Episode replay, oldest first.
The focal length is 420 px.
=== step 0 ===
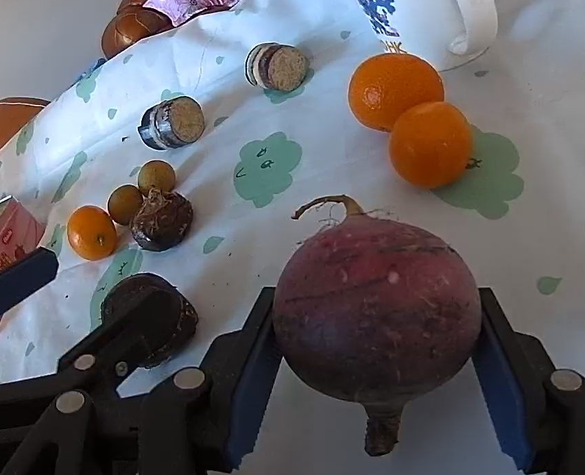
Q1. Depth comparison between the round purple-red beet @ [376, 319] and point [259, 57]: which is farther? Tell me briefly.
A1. Point [259, 57] sits farther back.

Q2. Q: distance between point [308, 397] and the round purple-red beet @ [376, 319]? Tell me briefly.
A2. I'd say 72 millimeters.

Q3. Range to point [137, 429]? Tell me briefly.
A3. I'd say 73 millimeters.

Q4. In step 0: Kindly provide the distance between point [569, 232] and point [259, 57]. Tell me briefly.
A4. Straight line: 242 millimeters.

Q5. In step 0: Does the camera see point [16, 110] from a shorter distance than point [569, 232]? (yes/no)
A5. No.

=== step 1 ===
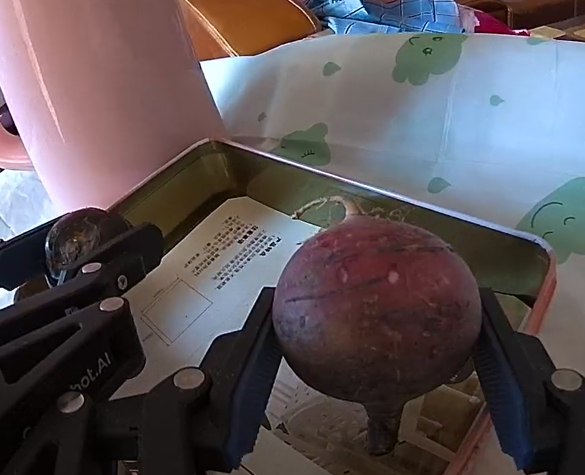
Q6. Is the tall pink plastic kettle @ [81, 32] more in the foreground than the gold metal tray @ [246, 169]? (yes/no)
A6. Yes.

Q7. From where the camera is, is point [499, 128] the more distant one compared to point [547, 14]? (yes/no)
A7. No.

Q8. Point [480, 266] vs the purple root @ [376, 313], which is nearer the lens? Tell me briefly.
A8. I'd say the purple root @ [376, 313].

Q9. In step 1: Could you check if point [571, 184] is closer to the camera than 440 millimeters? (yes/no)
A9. Yes.

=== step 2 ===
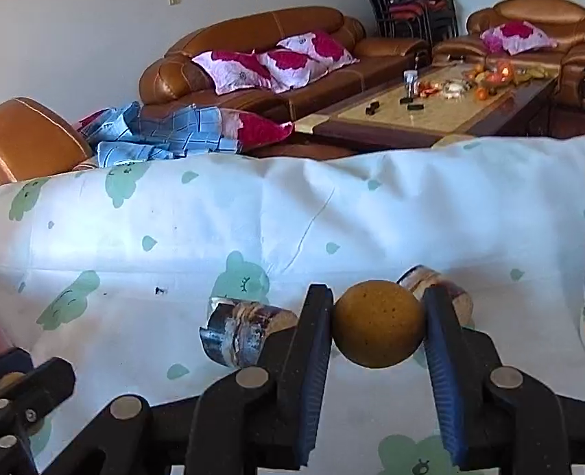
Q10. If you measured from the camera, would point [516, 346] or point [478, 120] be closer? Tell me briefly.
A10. Point [516, 346] is in front.

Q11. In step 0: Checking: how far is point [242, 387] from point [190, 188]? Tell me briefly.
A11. Around 209 millimeters.

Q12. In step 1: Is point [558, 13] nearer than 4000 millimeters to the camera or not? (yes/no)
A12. Yes.

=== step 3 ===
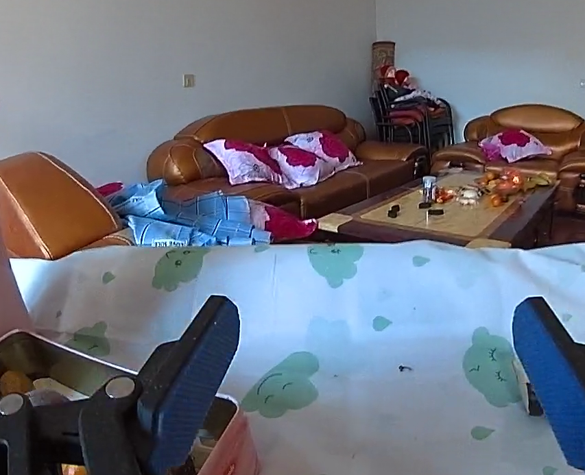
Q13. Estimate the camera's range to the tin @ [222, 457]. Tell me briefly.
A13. Somewhere near 173 millimeters.

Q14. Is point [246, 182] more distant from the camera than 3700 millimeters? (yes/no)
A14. No.

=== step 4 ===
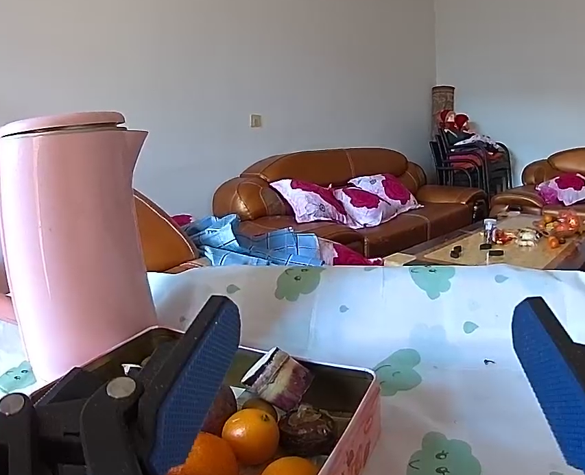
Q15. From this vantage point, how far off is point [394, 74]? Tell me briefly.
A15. I'd say 3914 millimeters.

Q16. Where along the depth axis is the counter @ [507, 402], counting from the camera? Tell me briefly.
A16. Somewhere near 272 millimeters.

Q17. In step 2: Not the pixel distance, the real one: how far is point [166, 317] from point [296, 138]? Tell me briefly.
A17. ~1431 millimeters

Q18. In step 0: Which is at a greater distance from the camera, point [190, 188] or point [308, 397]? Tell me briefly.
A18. It's point [190, 188].

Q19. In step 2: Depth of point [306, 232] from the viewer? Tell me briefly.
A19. Depth: 270 millimeters.

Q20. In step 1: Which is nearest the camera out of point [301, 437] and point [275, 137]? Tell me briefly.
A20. Point [301, 437] is closer.

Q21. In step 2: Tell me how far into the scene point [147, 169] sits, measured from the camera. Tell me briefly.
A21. Maybe 329 millimeters.

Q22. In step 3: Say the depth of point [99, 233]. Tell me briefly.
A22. Somewhere near 1119 millimeters.

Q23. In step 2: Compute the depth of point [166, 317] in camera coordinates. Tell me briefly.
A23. About 271 millimeters.

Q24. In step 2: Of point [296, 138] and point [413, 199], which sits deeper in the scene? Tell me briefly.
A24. That's point [296, 138].

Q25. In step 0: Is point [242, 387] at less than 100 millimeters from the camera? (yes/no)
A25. Yes.

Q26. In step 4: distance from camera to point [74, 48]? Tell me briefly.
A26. Roughly 2043 millimeters from the viewpoint.

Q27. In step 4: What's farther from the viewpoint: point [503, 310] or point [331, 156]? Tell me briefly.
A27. Point [331, 156] is further away.

